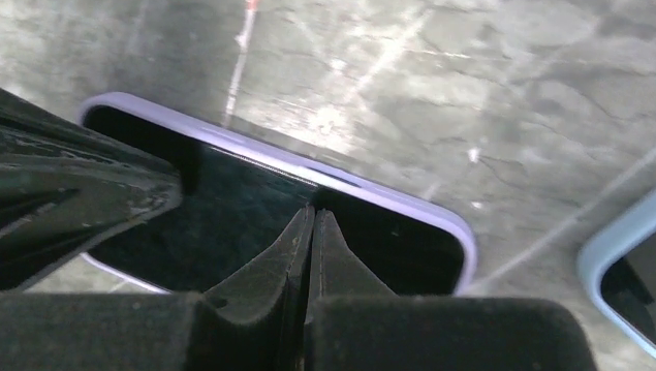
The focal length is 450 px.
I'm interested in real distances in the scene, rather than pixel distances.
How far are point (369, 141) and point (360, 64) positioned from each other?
0.084ft

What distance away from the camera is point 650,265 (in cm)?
12.8

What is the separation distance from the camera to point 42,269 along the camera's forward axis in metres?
0.14

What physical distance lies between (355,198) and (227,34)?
7.1 centimetres

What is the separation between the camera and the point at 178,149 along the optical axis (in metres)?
0.16

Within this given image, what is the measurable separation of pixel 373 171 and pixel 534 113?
0.177 feet

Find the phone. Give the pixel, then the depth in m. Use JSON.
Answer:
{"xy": [228, 211], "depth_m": 0.168}

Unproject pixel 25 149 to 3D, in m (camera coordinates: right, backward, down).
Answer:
(-0.076, -0.112, -0.009)

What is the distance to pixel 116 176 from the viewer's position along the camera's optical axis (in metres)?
0.13

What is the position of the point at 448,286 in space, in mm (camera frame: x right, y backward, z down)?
(41, -154, 34)

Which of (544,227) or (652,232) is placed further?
(544,227)

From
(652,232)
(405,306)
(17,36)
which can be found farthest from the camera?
(17,36)

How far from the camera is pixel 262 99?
15.5cm

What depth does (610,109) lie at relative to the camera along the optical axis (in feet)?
0.42

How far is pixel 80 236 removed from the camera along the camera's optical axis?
143 mm

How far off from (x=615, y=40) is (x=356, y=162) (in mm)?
84

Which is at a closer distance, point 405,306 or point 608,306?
point 405,306

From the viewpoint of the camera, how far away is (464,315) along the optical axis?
3.3cm
